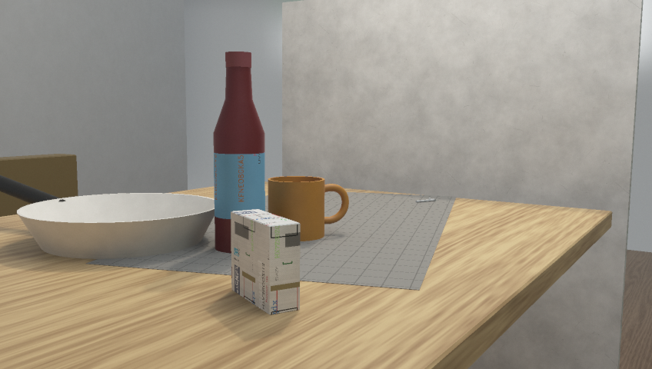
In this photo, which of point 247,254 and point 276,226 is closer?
point 276,226

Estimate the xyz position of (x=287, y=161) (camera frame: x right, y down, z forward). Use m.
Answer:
(-0.098, -0.059, 1.566)

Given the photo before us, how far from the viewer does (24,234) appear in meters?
0.819

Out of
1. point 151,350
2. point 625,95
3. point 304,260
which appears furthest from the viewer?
point 625,95

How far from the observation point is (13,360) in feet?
1.345

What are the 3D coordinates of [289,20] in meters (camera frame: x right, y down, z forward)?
(-0.089, -0.402, 1.521)

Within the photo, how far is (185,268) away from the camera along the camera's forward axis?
64.8cm

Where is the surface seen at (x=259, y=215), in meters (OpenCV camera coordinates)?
(-0.058, 0.027, 0.542)

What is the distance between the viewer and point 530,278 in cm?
62.1

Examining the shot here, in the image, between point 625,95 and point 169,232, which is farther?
point 625,95

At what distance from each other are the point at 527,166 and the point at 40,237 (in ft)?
2.995

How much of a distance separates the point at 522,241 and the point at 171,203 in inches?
18.97

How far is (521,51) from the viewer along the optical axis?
4.032ft

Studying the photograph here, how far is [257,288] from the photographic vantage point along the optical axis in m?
0.522

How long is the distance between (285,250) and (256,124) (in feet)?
0.817

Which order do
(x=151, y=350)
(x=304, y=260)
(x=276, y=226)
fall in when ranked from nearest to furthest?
(x=151, y=350)
(x=276, y=226)
(x=304, y=260)

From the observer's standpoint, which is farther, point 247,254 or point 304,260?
point 304,260

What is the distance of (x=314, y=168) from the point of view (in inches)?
59.98

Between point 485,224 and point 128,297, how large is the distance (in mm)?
554

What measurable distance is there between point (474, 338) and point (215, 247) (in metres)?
0.359

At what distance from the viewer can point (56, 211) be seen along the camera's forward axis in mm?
817

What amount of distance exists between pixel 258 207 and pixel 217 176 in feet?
0.195

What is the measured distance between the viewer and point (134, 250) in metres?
0.691
